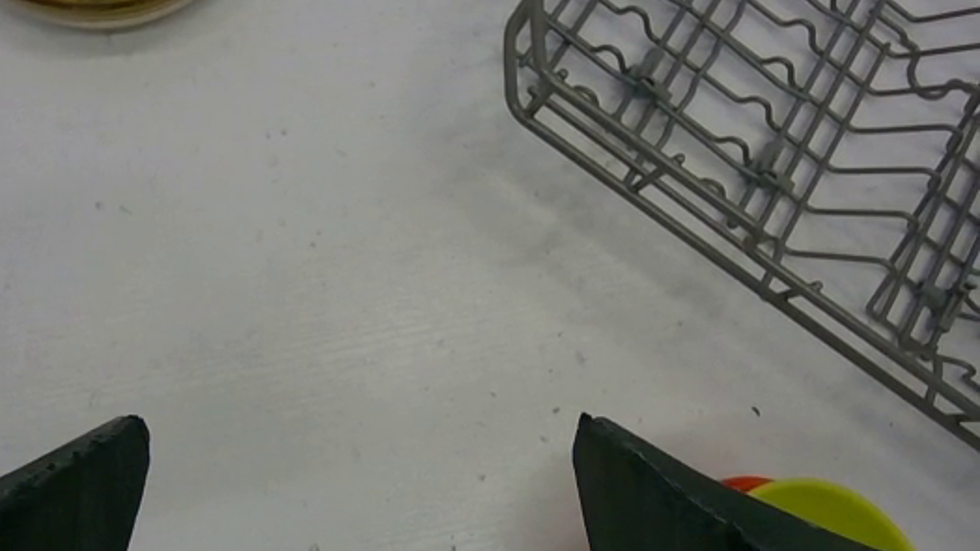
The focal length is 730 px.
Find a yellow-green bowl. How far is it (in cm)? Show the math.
Location: (824, 503)
Endpoints: (772, 482), (908, 538)
Size in pixels = sqrt((908 - 772)^2 + (538 - 482)^2) = 147 px
True size ≈ 5.5 cm
Distance from the camera = focal length * true size / size in pixels = 730 * 5.5 / 147 = 27.3 cm
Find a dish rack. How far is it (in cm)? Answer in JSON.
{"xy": [753, 64], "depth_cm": 39.9}
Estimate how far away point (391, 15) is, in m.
0.376
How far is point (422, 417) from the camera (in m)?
0.350
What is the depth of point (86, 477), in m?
0.118
